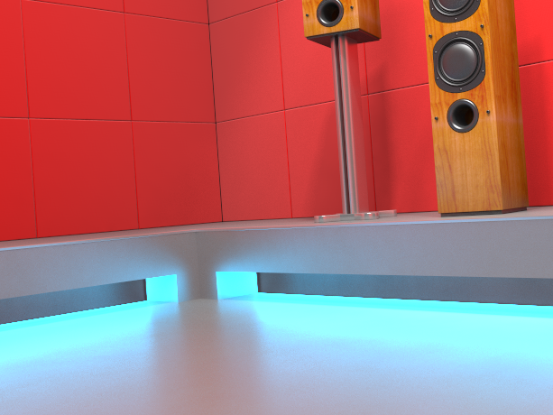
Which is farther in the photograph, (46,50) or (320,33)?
(46,50)

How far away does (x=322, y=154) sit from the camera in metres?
3.52

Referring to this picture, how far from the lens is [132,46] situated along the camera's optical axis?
3.72m

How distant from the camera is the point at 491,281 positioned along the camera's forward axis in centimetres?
227

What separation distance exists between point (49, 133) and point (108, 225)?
48cm

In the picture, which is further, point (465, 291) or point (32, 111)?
point (32, 111)

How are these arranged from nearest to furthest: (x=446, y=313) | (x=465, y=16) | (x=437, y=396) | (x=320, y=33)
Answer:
1. (x=437, y=396)
2. (x=446, y=313)
3. (x=465, y=16)
4. (x=320, y=33)

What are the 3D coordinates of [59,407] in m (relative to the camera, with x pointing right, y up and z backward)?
(-0.38, -0.35, -1.41)

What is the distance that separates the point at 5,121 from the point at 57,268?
3.31ft

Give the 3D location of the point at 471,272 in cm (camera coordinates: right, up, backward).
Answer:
(51, -17, -208)

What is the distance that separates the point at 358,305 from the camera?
2.43m

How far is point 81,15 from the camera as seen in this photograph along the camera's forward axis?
3540 mm

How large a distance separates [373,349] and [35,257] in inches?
48.5

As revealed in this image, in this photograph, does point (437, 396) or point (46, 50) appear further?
point (46, 50)

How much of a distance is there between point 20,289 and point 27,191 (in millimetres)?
971

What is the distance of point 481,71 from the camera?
231 centimetres

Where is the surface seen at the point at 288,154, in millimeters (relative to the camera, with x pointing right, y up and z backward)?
(54, 243, -3676)

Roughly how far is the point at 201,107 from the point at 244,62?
12.8 inches

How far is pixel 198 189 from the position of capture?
395 cm

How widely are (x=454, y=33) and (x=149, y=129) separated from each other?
1.81m

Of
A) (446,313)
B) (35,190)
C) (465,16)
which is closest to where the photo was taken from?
(446,313)

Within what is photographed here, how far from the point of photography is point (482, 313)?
210 centimetres

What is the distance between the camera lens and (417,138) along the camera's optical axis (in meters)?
3.14
